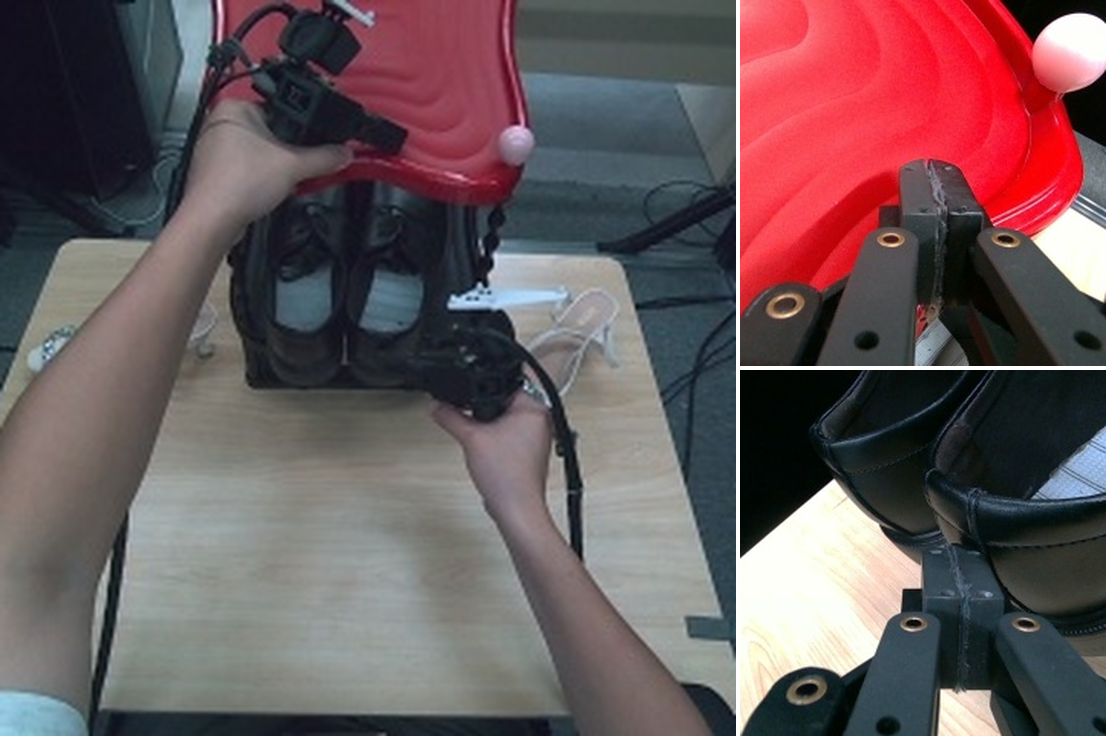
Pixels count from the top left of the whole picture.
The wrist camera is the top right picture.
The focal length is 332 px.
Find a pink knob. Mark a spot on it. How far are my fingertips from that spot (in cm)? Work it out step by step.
Where the fingertips would meet: pixel (923, 188), depth ≈ 11.2 cm
Pink knob: pixel (1074, 49), depth ≈ 13.4 cm
Forward = object depth - fingertip depth = 13.4 - 11.2 = 2.2 cm
Right of the fingertips ≈ 6.4 cm
Down from the fingertips ≈ -5.6 cm
Distance = sqrt(forward^2 + right^2 + down^2) = sqrt(2.2^2 + 6.4^2 + (-5.6)^2) = 8.8 cm
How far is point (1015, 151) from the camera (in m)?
0.15
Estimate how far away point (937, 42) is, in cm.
15.3
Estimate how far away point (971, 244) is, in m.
0.08
